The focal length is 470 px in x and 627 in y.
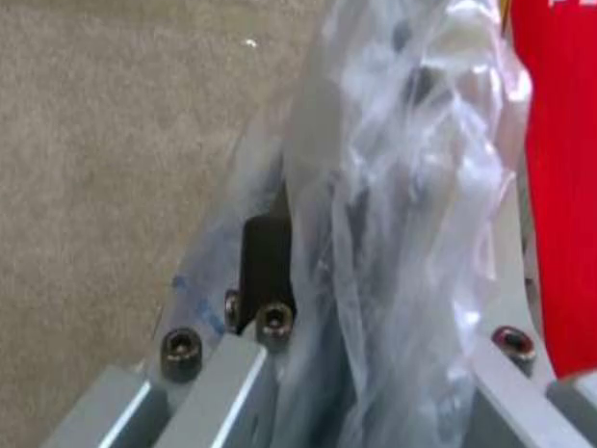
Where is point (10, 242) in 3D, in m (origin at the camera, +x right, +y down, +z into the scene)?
(-0.260, 0.012, 0.407)

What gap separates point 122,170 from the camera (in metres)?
0.48

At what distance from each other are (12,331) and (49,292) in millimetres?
39

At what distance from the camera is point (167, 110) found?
0.54 metres

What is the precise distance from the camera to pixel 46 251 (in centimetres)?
41.8

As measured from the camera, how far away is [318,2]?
0.74 meters

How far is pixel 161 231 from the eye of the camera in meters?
0.48

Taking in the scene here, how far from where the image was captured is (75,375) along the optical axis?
39.3cm

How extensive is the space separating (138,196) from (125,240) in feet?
0.14

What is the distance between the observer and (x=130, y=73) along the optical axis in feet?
1.75

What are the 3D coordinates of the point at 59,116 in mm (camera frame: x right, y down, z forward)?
(-250, -85, 474)

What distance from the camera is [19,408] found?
1.198 feet

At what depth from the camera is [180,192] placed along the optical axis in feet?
1.65

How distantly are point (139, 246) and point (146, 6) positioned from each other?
0.846 ft

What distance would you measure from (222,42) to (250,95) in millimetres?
70

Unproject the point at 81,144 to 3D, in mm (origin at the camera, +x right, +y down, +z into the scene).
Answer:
(-225, -62, 473)
